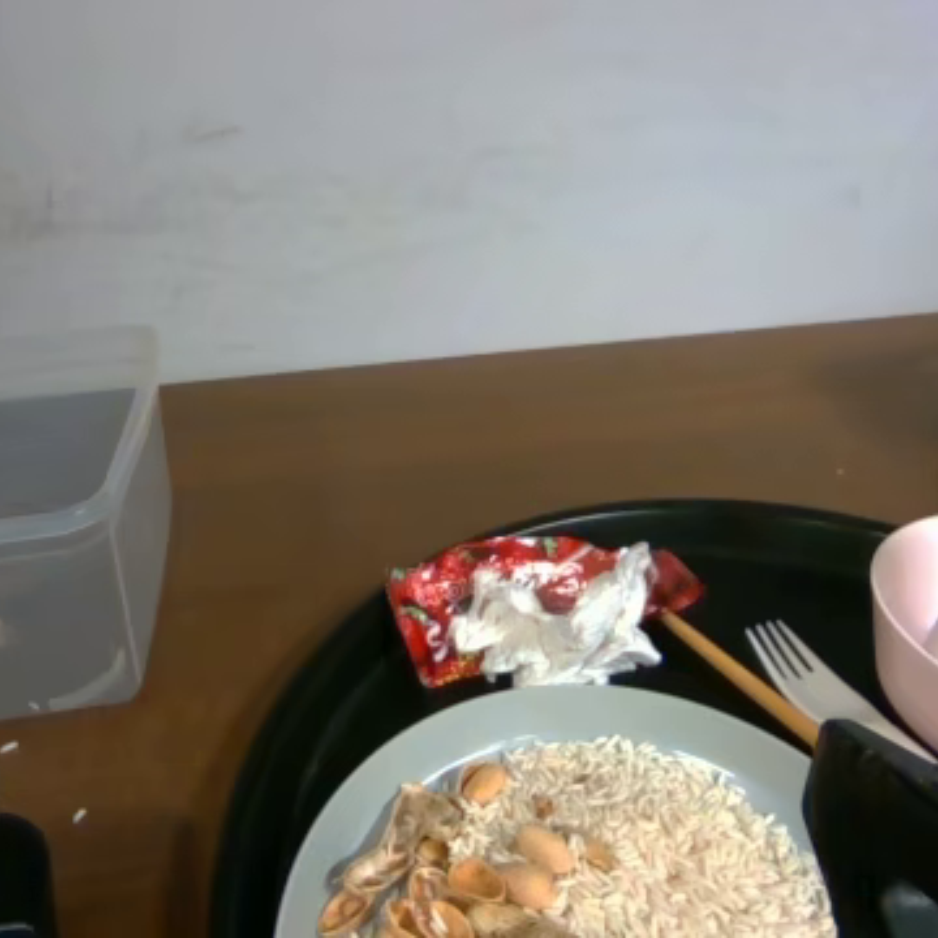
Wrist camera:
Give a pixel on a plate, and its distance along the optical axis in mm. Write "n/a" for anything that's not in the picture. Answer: <347, 832>, 278 mm
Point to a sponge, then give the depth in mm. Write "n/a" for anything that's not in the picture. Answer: n/a
